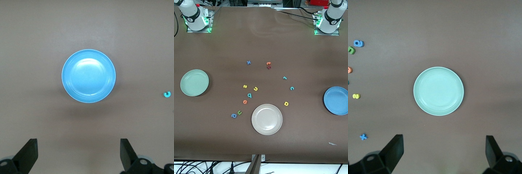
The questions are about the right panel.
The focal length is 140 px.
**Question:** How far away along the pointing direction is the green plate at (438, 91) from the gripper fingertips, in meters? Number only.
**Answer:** 0.414

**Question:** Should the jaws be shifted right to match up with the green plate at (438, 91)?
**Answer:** No

